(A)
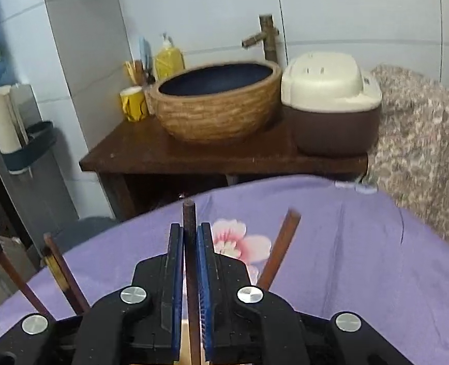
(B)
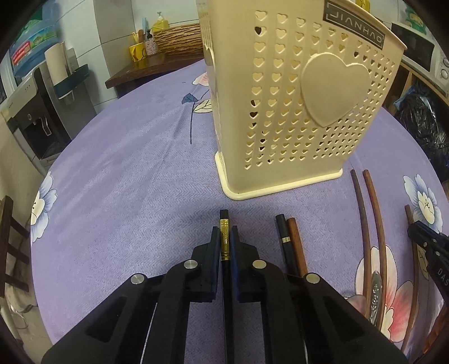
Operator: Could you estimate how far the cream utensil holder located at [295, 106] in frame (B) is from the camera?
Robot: Depth: 3.1 inches.
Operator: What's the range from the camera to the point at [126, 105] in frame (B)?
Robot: 10.4 inches, roughly.
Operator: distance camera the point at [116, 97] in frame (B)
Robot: Roughly 24.4 inches from the viewpoint.
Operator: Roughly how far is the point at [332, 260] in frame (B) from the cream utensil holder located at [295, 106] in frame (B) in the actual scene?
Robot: ~4.6 inches
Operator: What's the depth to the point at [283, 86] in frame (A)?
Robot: Looks like 26.4 inches.
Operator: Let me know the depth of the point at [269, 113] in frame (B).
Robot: It's roughly 3.2 inches from the lens.
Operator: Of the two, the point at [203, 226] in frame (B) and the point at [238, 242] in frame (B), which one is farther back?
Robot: The point at [203, 226] in frame (B) is the more distant one.
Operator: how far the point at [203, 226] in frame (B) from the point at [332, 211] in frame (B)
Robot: approx 4.5 inches
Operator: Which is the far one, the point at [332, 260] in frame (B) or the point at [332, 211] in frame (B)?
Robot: The more distant is the point at [332, 211] in frame (B).
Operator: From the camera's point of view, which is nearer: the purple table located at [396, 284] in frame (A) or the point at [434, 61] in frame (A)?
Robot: That would be the purple table located at [396, 284] in frame (A).
